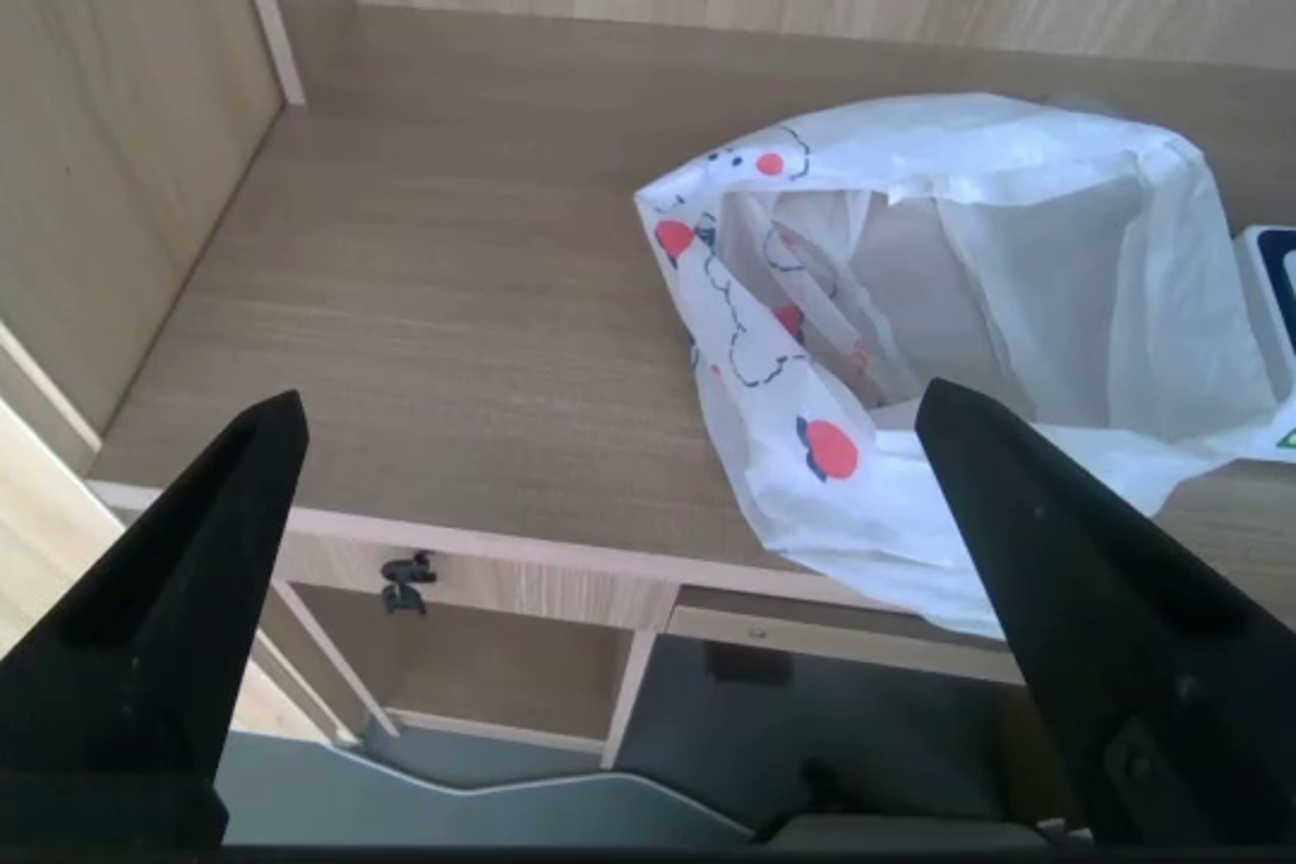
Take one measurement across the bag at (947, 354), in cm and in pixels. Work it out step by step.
Real size ≈ 28.7 cm
Endpoints: (716, 454), (1227, 233)
Size in pixels = √((1227 - 716)² + (454 - 233)²) = 557 px
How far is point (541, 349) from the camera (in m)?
0.455
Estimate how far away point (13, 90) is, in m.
0.335
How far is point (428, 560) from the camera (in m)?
0.433
